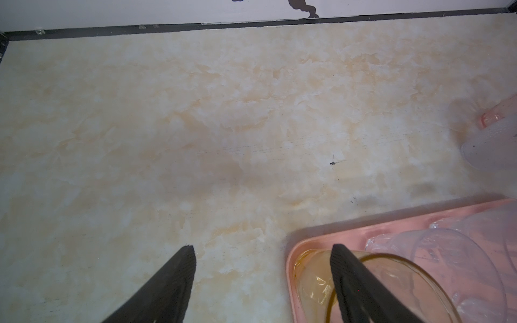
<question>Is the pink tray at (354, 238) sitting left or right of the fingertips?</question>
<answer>right</answer>
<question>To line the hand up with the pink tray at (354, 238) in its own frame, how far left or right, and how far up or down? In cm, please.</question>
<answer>right: 13.0 cm, then down: 12.1 cm</answer>
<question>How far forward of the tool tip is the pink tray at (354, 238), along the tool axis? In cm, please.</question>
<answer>roughly 11.0 cm</answer>
